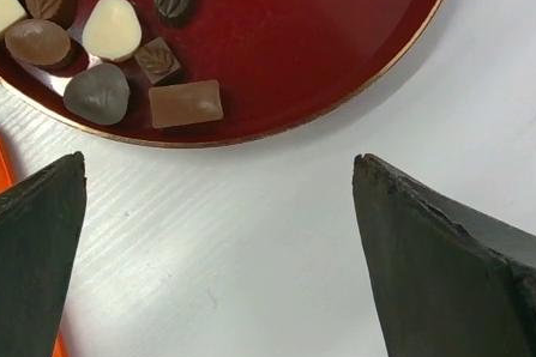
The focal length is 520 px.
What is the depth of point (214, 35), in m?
0.285
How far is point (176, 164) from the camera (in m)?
0.279
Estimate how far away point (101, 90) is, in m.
0.265
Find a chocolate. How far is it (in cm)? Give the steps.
Position in the image: (112, 26)
Opposite edges: (101, 57), (129, 2)
Apparent size = √((129 - 101)² + (57 - 2)²) = 62 px
True size ≈ 3.3 cm
Depth = focal length · true size / apparent size = 520 · 3.3 / 62 = 27.7 cm
